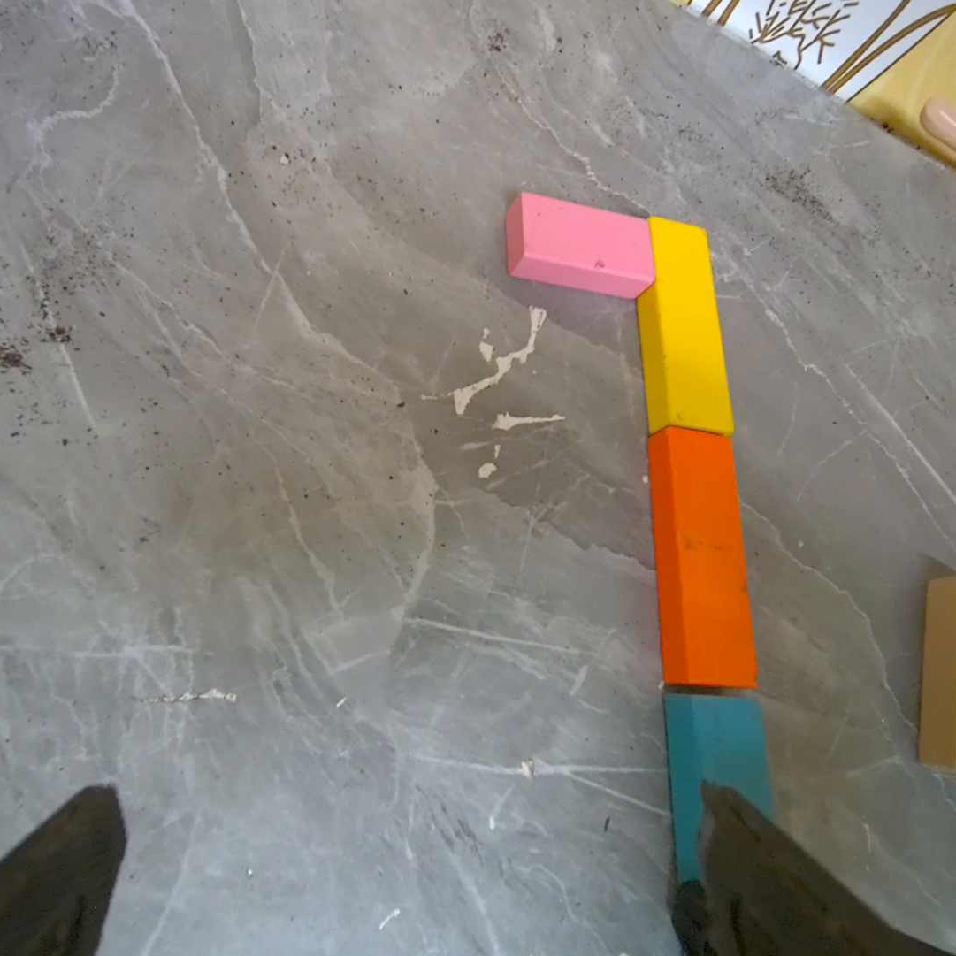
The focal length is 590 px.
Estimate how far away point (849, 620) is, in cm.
24.5
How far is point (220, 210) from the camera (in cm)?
21.7
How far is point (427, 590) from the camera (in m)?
0.20
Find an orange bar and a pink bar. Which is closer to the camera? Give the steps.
Orange bar: pixel (708, 654), depth ≈ 20.7 cm
Pink bar: pixel (573, 246), depth ≈ 23.8 cm
Comparison: 20.7 < 23.8
Closer: orange bar
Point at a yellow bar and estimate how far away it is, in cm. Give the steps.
Location: (685, 375)
Opposite edges: (671, 221), (692, 429)
Apparent size = √((692 - 671)² + (429 - 221)²) = 209 px
Actual size ≈ 9.0 cm
Distance = focal length · actual size / apparent size = 590 · 9.0 / 209 = 25.4 cm
